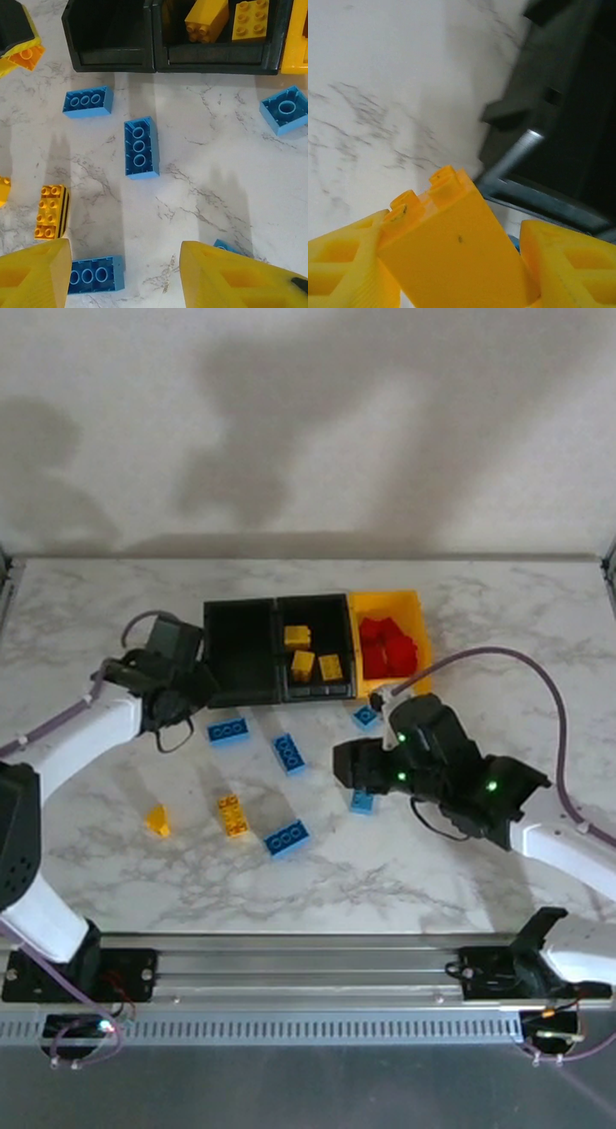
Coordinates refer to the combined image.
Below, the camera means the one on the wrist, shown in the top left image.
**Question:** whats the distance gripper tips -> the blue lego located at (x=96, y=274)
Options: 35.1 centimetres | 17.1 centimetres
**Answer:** 17.1 centimetres

